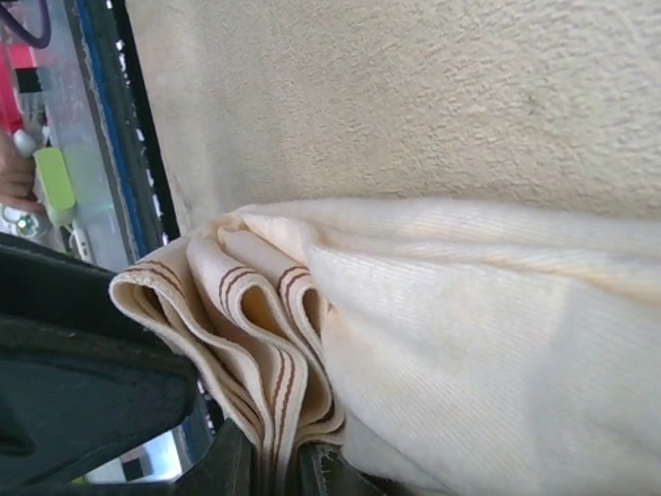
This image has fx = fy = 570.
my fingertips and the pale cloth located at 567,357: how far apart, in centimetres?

9.3 cm

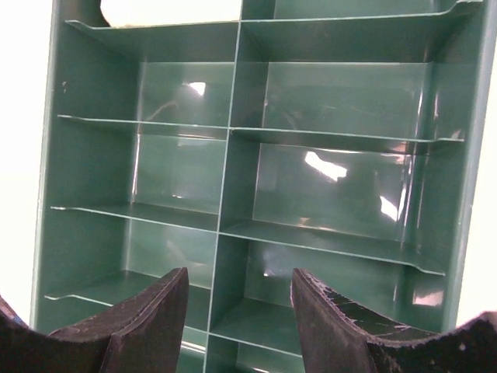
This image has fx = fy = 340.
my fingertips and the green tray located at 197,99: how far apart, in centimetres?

16.7 cm

